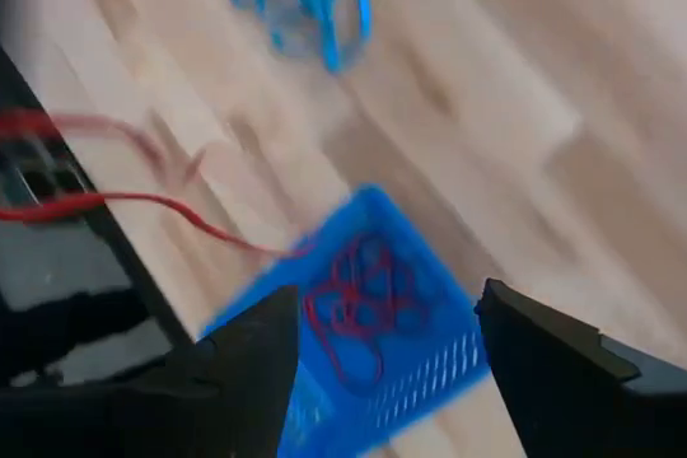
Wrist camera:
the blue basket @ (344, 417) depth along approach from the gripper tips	5 in
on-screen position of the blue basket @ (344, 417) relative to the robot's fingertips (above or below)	below
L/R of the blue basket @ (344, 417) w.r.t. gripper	left
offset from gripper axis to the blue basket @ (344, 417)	left: 1 in; down: 7 in
